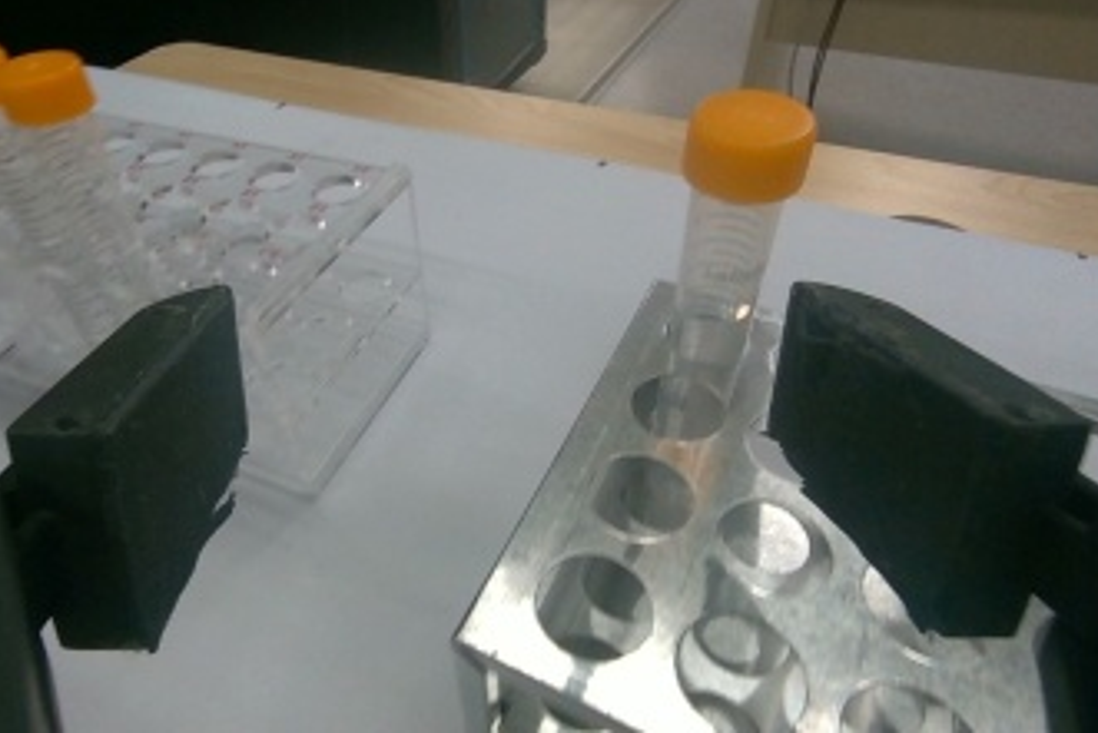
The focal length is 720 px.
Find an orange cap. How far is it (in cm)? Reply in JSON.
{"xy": [748, 147], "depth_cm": 11.7}
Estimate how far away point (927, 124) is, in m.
1.776
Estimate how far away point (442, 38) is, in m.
1.451
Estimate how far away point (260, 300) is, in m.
0.182
